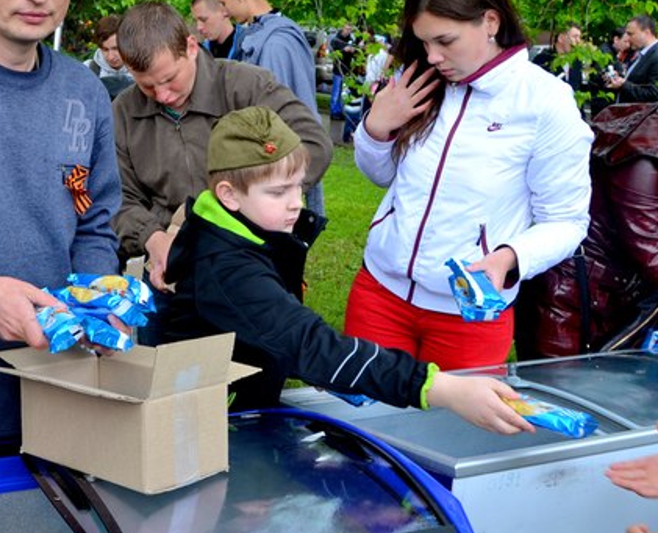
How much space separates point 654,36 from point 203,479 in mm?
10151

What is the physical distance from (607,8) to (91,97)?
4061 millimetres

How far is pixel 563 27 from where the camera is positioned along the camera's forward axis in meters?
5.03

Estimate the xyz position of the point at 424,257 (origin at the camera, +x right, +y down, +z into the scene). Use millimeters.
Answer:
(277, -27, 3016)

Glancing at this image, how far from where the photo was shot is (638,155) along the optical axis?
10.7 feet

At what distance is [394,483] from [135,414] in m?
0.56

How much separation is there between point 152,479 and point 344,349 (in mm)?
512

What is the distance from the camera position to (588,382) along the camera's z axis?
3087 millimetres

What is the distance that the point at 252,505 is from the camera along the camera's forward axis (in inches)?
77.5

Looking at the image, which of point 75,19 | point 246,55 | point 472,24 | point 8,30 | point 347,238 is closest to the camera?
point 8,30

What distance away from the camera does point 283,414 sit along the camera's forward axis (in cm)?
247

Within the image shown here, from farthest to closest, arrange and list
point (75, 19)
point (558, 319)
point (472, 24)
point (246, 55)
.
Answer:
point (75, 19) > point (246, 55) > point (558, 319) > point (472, 24)

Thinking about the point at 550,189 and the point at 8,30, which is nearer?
the point at 8,30

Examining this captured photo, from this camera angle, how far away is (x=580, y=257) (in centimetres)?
342

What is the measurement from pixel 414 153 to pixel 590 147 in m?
0.52

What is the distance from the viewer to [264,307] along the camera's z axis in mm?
2266

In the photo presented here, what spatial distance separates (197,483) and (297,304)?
48 cm

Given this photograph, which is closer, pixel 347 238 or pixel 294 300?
pixel 294 300

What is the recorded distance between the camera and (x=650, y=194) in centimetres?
326

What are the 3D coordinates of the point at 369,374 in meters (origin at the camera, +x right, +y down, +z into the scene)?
(0.08, 0.22, 2.13)

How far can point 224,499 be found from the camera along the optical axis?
77.6 inches

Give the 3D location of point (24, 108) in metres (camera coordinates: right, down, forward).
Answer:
(-0.61, -0.32, 2.06)

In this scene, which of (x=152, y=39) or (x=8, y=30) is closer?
(x=8, y=30)
